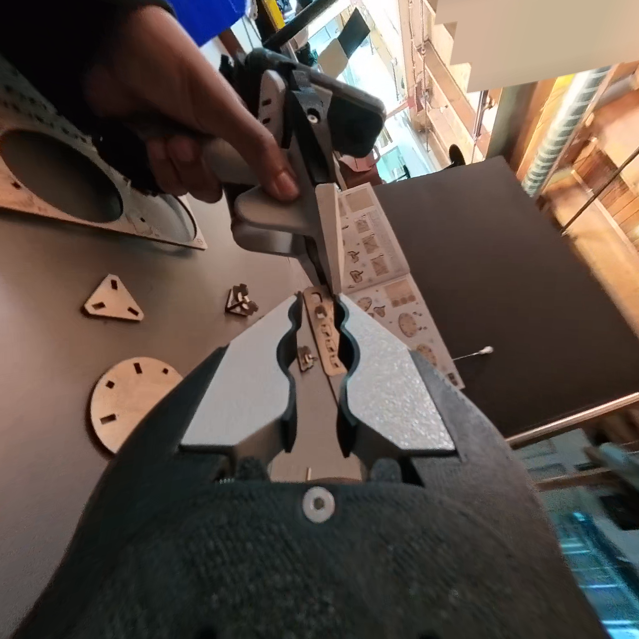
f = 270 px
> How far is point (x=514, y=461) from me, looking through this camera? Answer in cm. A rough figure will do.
6 cm
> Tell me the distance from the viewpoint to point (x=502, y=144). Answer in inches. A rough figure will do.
133 in
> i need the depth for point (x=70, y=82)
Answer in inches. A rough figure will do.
5 in
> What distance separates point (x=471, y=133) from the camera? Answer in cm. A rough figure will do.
481 cm
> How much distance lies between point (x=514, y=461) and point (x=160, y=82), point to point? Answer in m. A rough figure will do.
0.20 m
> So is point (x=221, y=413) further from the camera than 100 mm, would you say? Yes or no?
no
